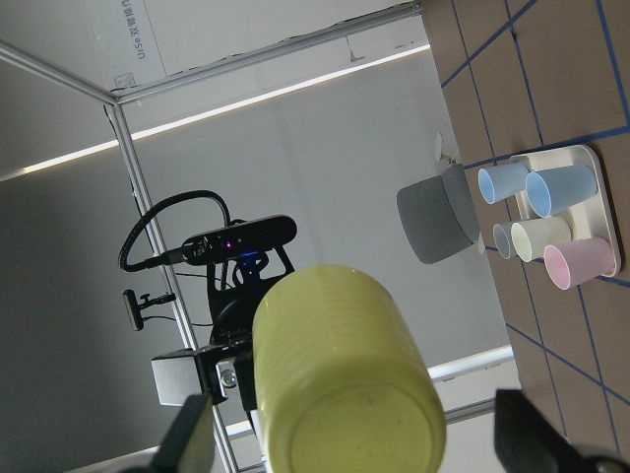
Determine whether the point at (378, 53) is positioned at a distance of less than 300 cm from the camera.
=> yes
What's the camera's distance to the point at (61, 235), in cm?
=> 249.3 cm
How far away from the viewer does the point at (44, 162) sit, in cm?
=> 243.8 cm
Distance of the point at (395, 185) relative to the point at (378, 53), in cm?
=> 67.5 cm
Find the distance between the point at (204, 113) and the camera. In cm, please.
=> 238.5 cm
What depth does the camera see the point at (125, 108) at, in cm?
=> 132.5 cm
